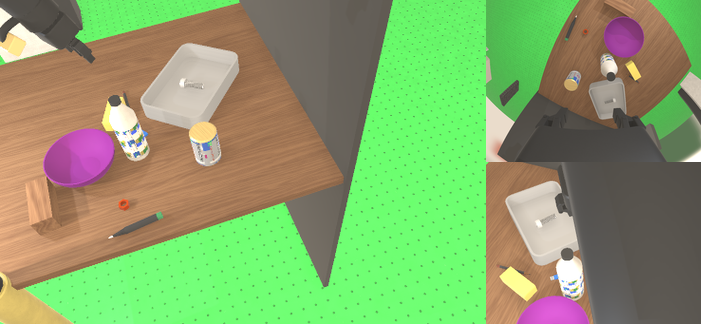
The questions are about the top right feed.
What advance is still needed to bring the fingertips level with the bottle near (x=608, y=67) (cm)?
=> 22.6 centimetres.
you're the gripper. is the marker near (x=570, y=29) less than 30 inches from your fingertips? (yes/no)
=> Yes.
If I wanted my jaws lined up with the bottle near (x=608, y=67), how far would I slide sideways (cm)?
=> 6.5 centimetres right.
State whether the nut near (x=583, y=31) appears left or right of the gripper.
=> Left.
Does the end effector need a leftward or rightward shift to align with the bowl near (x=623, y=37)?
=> Right.
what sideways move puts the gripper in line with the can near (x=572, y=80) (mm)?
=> 90 millimetres left.
